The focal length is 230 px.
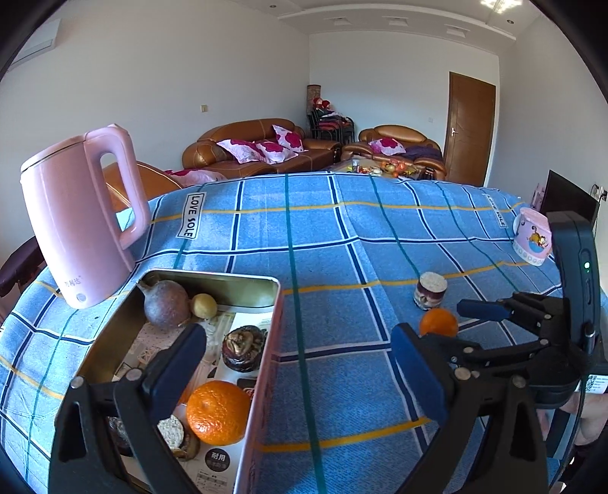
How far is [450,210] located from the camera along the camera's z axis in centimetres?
36.8

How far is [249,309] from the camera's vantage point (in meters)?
0.23

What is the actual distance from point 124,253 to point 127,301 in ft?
0.43

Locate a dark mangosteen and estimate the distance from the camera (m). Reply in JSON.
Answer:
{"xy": [243, 347], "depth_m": 0.164}

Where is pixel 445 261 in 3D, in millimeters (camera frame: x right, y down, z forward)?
(212, 2, 283)

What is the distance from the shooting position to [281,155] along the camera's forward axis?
7.696ft

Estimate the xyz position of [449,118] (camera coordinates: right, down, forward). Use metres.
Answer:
(2.604, -2.424, 2.788)

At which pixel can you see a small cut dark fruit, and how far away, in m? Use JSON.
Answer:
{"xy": [431, 290], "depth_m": 0.206}

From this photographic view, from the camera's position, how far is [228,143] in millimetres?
2052

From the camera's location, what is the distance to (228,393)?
0.12 meters

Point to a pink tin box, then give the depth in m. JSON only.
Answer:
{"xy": [265, 364], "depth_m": 0.134}

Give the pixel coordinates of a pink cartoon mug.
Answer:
(532, 236)

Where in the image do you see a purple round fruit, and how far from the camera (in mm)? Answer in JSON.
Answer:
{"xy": [167, 303], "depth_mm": 184}

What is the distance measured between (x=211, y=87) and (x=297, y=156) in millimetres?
1383

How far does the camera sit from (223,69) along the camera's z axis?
2027 mm

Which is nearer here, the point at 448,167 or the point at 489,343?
the point at 489,343

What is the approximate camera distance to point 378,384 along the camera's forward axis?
158mm

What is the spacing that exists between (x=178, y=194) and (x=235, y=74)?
9.745 feet

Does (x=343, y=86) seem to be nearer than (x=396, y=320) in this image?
No

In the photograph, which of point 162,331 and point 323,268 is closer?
point 162,331

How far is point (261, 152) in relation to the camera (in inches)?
87.60

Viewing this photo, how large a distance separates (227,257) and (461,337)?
0.29 metres

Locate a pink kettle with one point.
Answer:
[82,217]
